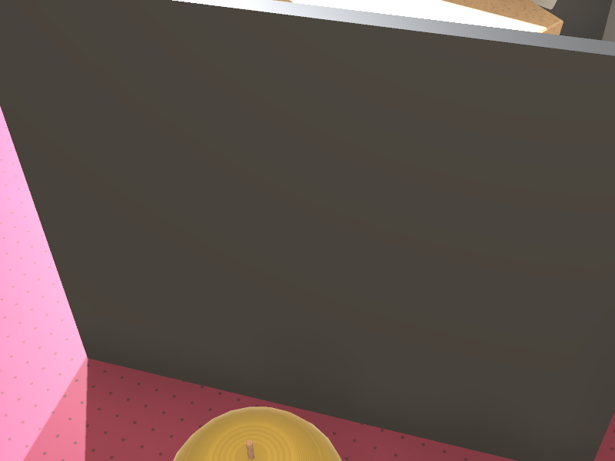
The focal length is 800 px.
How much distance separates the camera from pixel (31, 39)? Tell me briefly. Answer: The camera depth at pixel (31, 39) is 291 mm.
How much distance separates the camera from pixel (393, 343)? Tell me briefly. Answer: The camera depth at pixel (393, 343) is 350 mm.
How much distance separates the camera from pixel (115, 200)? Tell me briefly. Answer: The camera depth at pixel (115, 200) is 338 mm.
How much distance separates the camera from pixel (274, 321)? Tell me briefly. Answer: The camera depth at pixel (274, 321) is 363 mm.
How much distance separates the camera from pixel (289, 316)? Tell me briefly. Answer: The camera depth at pixel (289, 316) is 357 mm.
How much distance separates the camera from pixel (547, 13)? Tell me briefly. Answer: The camera depth at pixel (547, 13) is 375 mm.
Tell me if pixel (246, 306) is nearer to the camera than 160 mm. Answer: nope
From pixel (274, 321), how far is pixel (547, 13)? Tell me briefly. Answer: From pixel (274, 321) to pixel (547, 13) it is 192 mm.
